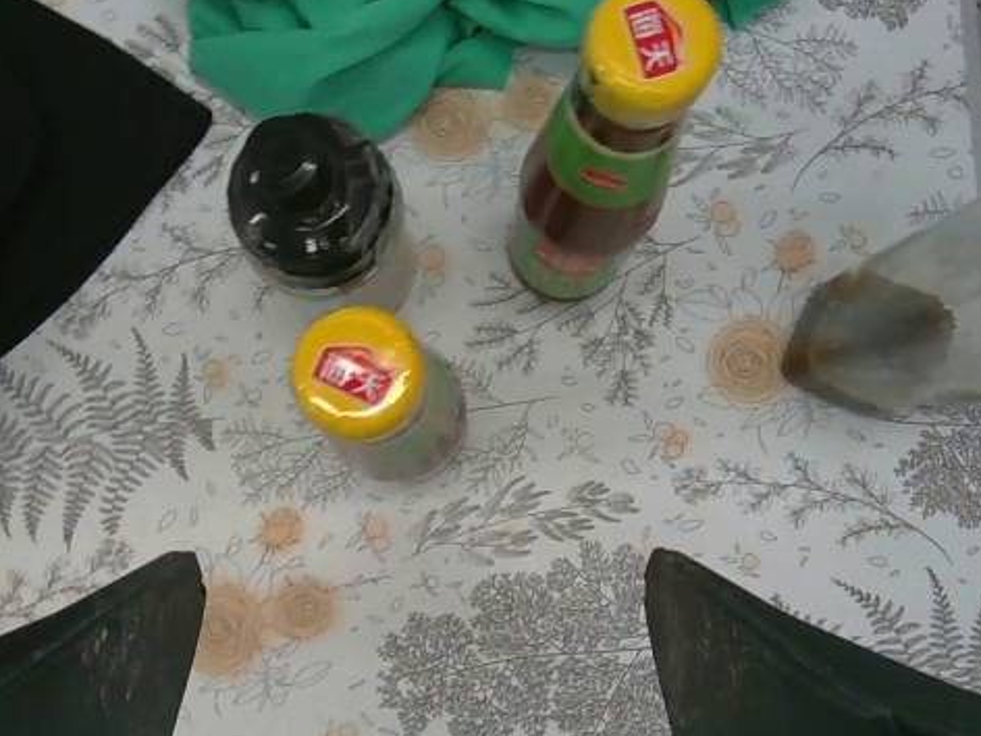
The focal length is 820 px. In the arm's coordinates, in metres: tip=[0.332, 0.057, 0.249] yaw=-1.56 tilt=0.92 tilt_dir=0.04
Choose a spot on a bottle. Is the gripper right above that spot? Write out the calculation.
Bottle: pixel (597, 171)
Going straight down, the gripper lands at: (453, 529)
Offset right in the image ≈ 0.046 m
Offset up in the image ≈ 0.109 m
Image right, in the arm's axes = (cos(yaw), sin(yaw)) = (cos(-1.56), sin(-1.56)) = (0.011, -1.000)
Image up, in the arm's axes = (-sin(yaw), cos(yaw)) = (1.000, 0.011)
Move = offset right × image right + offset up × image up = 0.046 × (0.011, -1.000) + 0.109 × (1.000, 0.011) = (0.110, -0.045) m
Goal = tip + move = (0.332, 0.057) + (0.110, -0.045) = (0.442, 0.012) m
Distance to move = √(0.110² + (-0.045)²) = 0.119 m
Lined up (within 0.02 m)? 0.119 ≥ 0.02, so no
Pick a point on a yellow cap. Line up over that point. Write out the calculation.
Yellow cap: pixel (651, 36)
Going straight down, the gripper lands at: (453, 529)
Offset right in the image ≈ 0.053 m
Offset up in the image ≈ 0.124 m
Image right, in the arm's axes = (cos(yaw), sin(yaw)) = (cos(-1.56), sin(-1.56)) = (0.011, -1.000)
Image up, in the arm's axes = (-sin(yaw), cos(yaw)) = (1.000, 0.011)
Move = offset right × image right + offset up × image up = 0.053 × (0.011, -1.000) + 0.124 × (1.000, 0.011) = (0.125, -0.052) m
Goal = tip + move = (0.332, 0.057) + (0.125, -0.052) = (0.457, 0.005) m
Distance to move = √(0.125² + (-0.052)²) = 0.135 m
Already lined up (within 0.02 m)? 0.135 ≥ 0.02, so no
